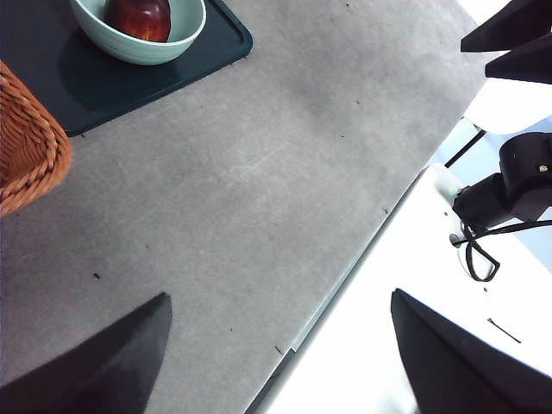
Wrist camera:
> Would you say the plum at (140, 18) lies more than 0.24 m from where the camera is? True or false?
True
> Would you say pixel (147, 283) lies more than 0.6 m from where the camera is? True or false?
False
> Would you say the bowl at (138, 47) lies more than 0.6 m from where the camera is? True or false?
False
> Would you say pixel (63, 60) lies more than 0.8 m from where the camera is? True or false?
False
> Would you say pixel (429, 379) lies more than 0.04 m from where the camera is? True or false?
True
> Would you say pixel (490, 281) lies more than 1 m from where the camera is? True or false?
False
